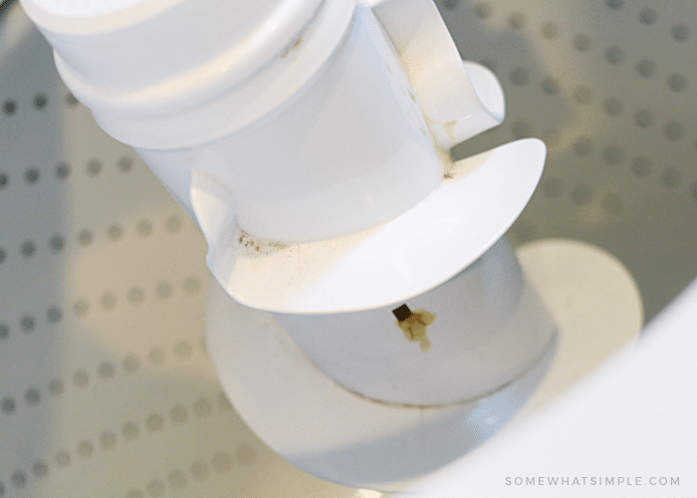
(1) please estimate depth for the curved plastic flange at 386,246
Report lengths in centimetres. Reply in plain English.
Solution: The curved plastic flange at 386,246 has a depth from the camera of 47.2 cm.
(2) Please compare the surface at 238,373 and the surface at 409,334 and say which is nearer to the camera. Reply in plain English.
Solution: The nearer to the camera, of the surface at 238,373 and the surface at 409,334, is the surface at 409,334.
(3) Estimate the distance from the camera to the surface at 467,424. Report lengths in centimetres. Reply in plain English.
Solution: Measured from the camera, the surface at 467,424 is 59.2 cm away.
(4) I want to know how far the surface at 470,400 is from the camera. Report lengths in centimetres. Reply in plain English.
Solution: Along the camera's viewing axis, the surface at 470,400 is 59.6 cm out.
